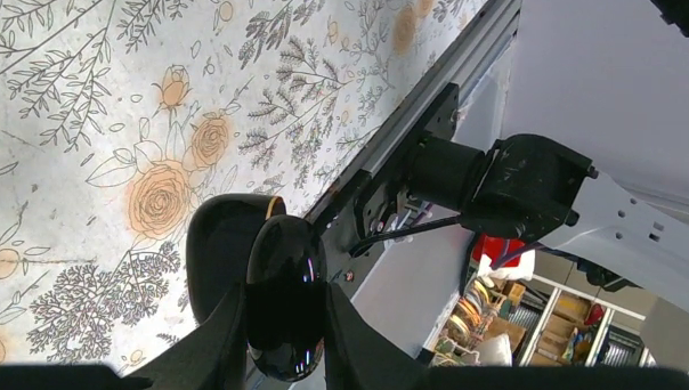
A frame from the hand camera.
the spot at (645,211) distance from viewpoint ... 43.0 cm
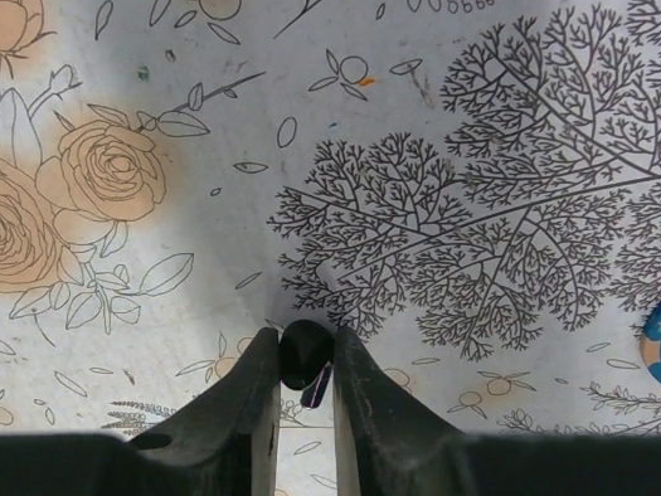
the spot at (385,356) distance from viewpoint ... 15.4 cm
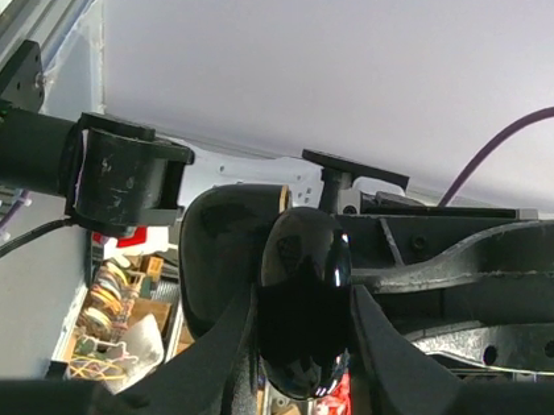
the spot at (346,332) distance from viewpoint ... 13.0 cm
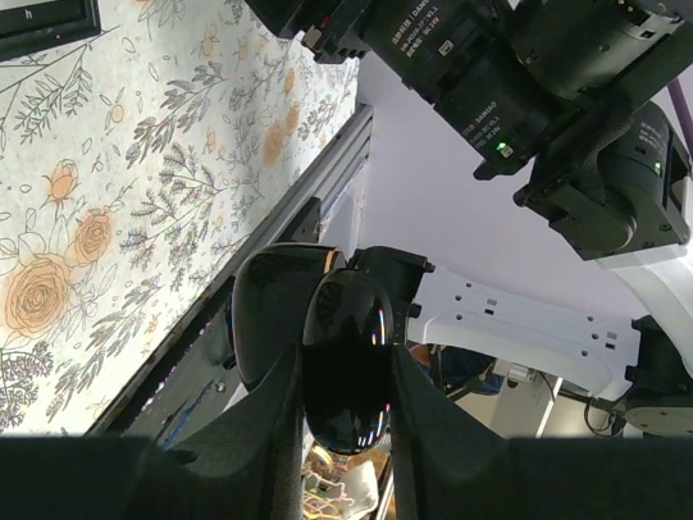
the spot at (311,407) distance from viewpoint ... 13.1 cm
